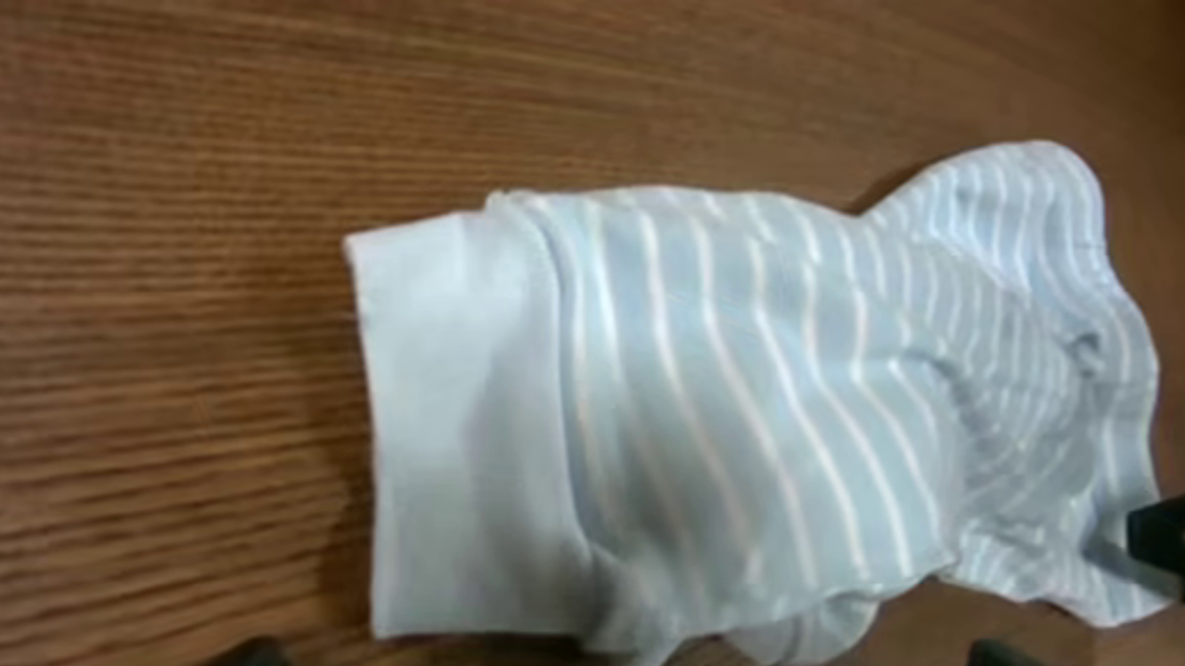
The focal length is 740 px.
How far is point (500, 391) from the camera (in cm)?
12.1
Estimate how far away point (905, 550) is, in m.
0.132
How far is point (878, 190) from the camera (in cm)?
22.5
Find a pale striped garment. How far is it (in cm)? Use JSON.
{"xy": [750, 407], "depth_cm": 13.1}
